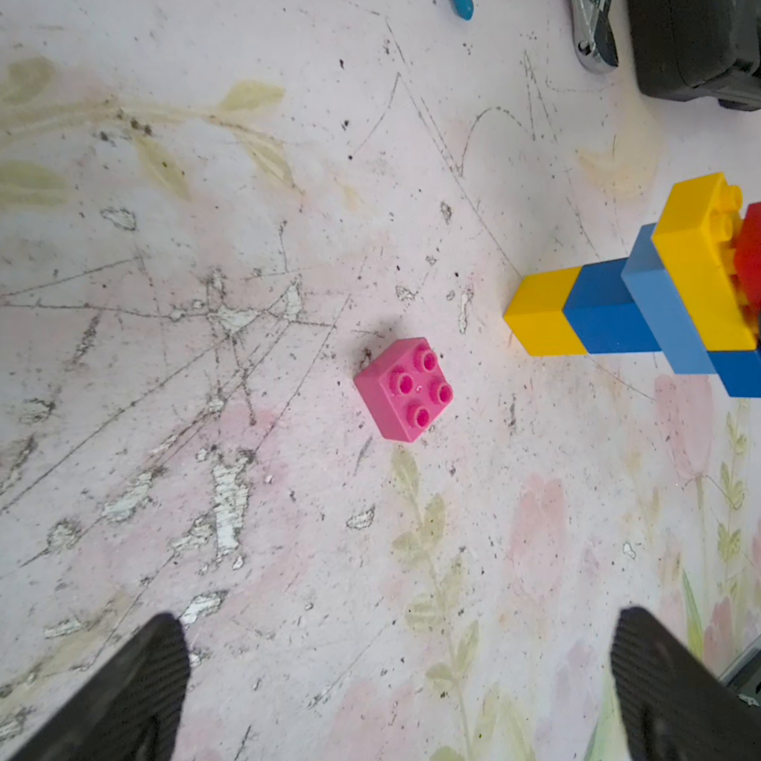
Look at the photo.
(1) For this image, determine the depth of the pink brick.
Solution: about 0.223 metres
